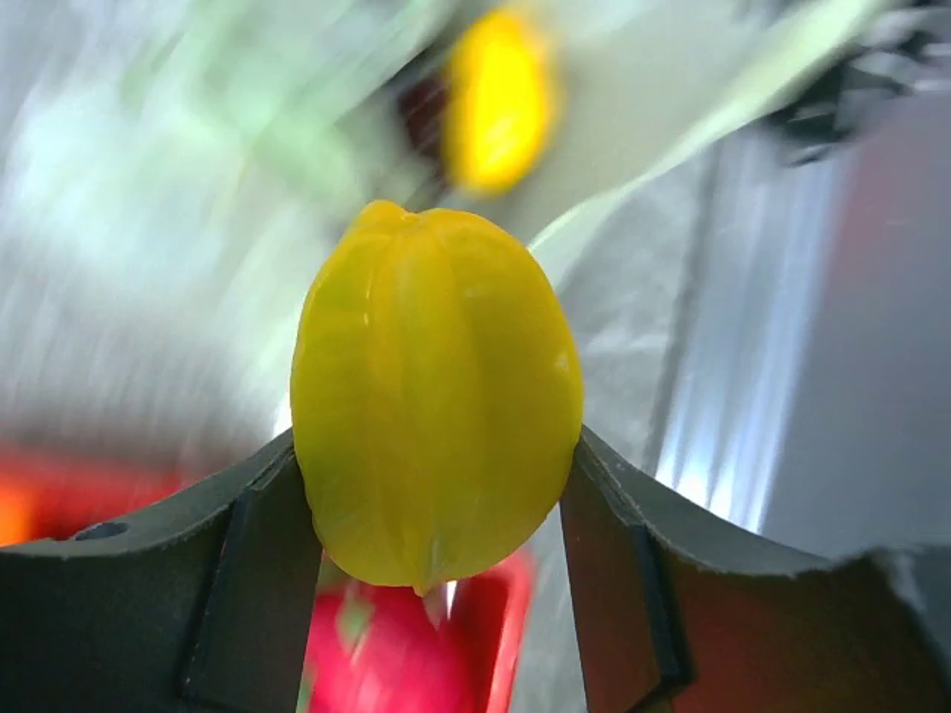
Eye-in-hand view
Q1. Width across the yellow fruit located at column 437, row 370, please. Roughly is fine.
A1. Around 6 cm across.

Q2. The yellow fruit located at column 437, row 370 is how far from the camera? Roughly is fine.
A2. Roughly 11 cm from the viewpoint.

